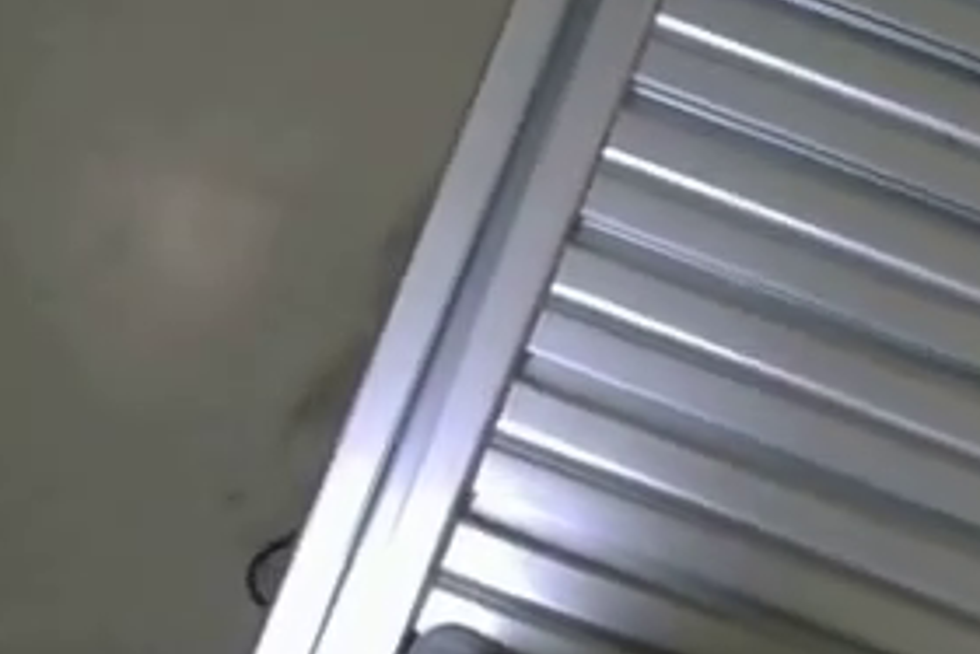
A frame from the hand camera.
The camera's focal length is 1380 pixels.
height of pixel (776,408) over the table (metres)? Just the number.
0.000

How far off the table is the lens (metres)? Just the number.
0.367

